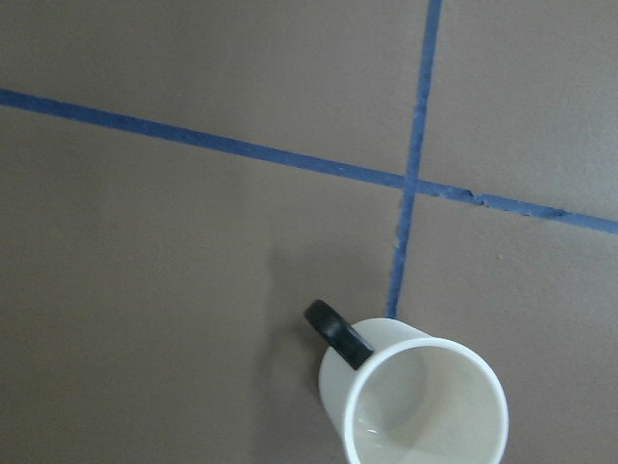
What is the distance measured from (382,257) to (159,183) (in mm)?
164

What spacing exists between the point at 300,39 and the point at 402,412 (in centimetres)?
27.7

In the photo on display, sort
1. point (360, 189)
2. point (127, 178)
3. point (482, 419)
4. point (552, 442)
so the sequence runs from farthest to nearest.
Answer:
point (552, 442) > point (360, 189) > point (127, 178) > point (482, 419)

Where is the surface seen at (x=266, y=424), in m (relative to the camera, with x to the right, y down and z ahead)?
(-0.030, 0.135, 0.316)

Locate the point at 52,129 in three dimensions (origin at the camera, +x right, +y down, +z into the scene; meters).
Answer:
(-0.166, -0.066, 0.292)

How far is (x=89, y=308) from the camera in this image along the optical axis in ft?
0.972

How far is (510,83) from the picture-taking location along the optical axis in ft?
1.133

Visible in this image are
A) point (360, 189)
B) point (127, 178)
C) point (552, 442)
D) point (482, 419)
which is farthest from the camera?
point (552, 442)

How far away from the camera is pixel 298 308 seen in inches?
12.59

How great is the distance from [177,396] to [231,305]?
71mm

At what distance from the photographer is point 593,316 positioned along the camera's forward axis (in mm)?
358

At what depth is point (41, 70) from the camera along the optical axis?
29.1 cm

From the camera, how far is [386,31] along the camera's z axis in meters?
0.329

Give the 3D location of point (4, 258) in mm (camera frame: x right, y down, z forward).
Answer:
(-194, 17, 288)

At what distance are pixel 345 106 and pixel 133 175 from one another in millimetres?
153

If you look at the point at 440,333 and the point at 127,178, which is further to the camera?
the point at 440,333

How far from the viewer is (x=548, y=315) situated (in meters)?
0.352

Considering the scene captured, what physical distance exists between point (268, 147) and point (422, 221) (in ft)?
0.406

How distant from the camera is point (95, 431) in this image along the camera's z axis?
297 millimetres

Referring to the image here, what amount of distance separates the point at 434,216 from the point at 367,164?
64mm

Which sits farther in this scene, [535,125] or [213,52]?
[535,125]

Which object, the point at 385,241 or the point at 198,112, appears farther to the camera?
the point at 385,241

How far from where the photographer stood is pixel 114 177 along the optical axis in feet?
0.980
